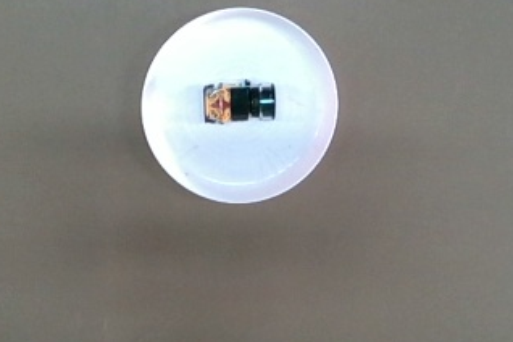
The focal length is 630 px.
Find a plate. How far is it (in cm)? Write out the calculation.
Location: (249, 160)
Endpoints: (142, 105), (336, 105)
Span in pixels = 336 - 142 = 194 px
True span ≈ 18.5 cm
Depth = focal length × true span / span in pixels = 630 × 18.5 / 194 = 60.1 cm
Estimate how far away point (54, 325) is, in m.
0.662
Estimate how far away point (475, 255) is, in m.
0.656
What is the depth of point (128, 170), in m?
0.620
